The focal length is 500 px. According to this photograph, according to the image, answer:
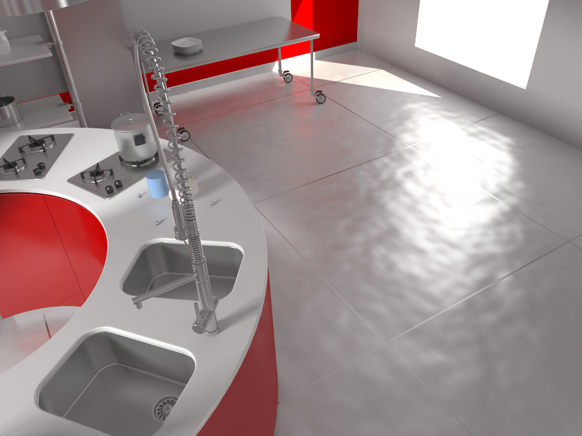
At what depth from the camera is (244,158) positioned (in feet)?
13.8

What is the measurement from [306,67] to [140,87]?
4.71 meters

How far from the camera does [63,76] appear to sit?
14.3 feet

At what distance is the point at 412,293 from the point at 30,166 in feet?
7.02

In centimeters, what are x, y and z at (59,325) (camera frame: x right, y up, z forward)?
(-129, -60, 281)

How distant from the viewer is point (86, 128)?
278 cm

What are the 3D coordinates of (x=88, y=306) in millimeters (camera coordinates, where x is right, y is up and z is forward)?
(-688, -301, 1717)

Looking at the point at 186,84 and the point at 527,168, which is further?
the point at 186,84

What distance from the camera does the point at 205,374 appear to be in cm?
148

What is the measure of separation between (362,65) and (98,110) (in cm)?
294

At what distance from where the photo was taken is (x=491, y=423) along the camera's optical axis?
226 cm

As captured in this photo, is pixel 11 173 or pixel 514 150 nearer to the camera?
pixel 11 173

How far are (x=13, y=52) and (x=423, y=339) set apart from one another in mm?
3481

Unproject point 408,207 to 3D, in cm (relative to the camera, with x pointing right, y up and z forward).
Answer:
(83, 7, 358)

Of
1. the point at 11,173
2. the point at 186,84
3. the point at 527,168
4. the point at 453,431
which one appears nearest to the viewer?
the point at 453,431

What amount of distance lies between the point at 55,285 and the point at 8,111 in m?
1.87

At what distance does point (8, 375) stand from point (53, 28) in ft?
10.3

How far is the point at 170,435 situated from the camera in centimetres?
133

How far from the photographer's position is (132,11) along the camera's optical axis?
14.3ft

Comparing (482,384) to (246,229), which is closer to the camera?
(246,229)

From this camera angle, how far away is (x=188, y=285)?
6.70 feet

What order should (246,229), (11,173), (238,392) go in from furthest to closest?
(11,173)
(246,229)
(238,392)

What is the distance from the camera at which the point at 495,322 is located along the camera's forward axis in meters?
2.72
